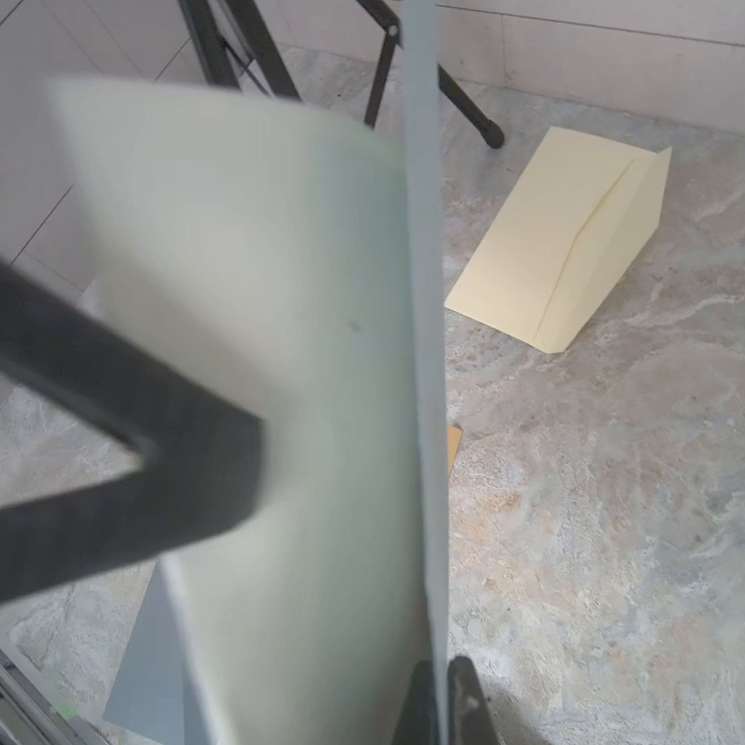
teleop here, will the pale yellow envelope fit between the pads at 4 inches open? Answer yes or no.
no

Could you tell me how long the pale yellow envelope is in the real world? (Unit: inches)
8.8

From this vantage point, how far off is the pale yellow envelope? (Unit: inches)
17.0

